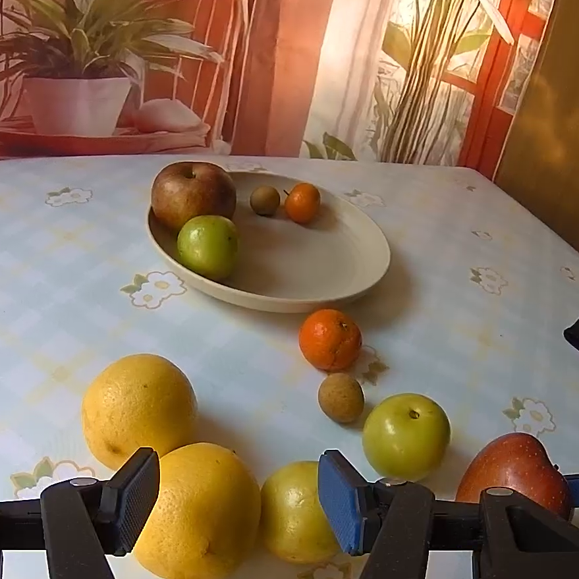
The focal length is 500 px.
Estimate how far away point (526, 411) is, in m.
0.306
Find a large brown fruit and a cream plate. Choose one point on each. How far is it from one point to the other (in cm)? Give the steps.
Large brown fruit: at (188, 190), depth ≈ 35.0 cm
Cream plate: at (291, 267), depth ≈ 38.3 cm
Offset in the image plane ≈ 9.4 cm
Depth offset = 38.3 - 35.0 = 3.3 cm
Straight-line distance = √(offset in the image plane² + depth offset²) = √(9.4² + 3.3²) = 10.0 cm
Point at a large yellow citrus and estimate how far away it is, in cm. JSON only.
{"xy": [199, 531], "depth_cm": 17.2}
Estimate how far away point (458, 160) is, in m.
0.749
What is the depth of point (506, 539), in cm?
7.2
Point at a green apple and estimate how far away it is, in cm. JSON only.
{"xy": [408, 427], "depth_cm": 23.6}
